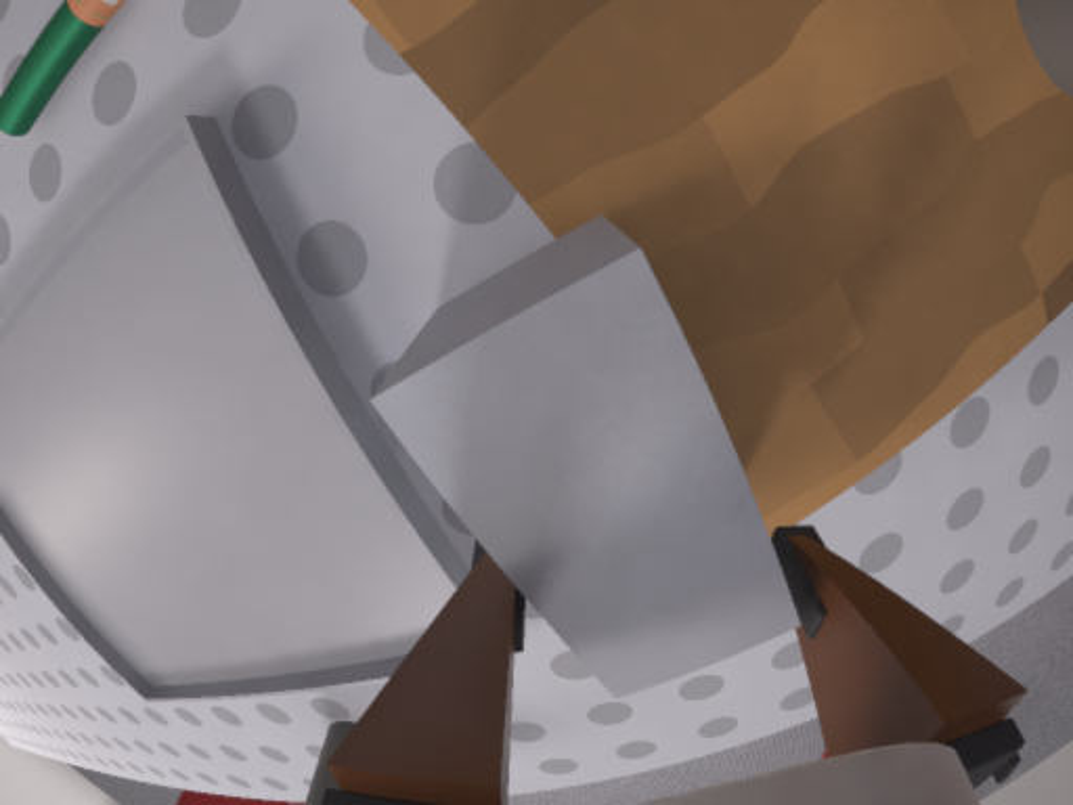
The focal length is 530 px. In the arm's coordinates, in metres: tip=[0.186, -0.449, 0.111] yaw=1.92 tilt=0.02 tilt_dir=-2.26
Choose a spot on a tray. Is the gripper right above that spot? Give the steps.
Tray: pixel (204, 451)
Spot straight below the gripper: (640, 483)
Error right in the image ≈ -0.114 m
Error up in the image ≈ 0.003 m
Image right, in the arm's axes = (cos(yaw), sin(yaw)) = (cos(1.92), sin(1.92)) = (-0.342, 0.940)
Image up, in the arm's axes = (-sin(yaw), cos(yaw)) = (-0.940, -0.342)
Move = error right × image right + error up × image up = -0.114 × (-0.342, 0.940) + 0.003 × (-0.940, -0.342) = (0.036, -0.108) m
Target = tip + move = (0.186, -0.449) + (0.036, -0.108) = (0.222, -0.557) m
Distance to move = √(0.036² + (-0.108)²) = 0.114 m
Lined up (within 0.02 m)? 0.114 ≥ 0.02, so no
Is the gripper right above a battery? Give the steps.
Battery: pixel (51, 61)
Spot straight below the gripper: (640, 483)
Error right in the image ≈ -0.145 m
Error up in the image ≈ 0.111 m
Image right, in the arm's axes = (cos(yaw), sin(yaw)) = (cos(1.92), sin(1.92)) = (-0.342, 0.940)
Image up, in the arm's axes = (-sin(yaw), cos(yaw)) = (-0.940, -0.342)
Move = error right × image right + error up × image up = -0.145 × (-0.342, 0.940) + 0.111 × (-0.940, -0.342) = (-0.055, -0.174) m
Target = tip + move = (0.186, -0.449) + (-0.055, -0.174) = (0.131, -0.623) m
Distance to move = √((-0.055)² + (-0.174)²) = 0.182 m
Lined up (within 0.02 m)? 0.182 ≥ 0.02, so no
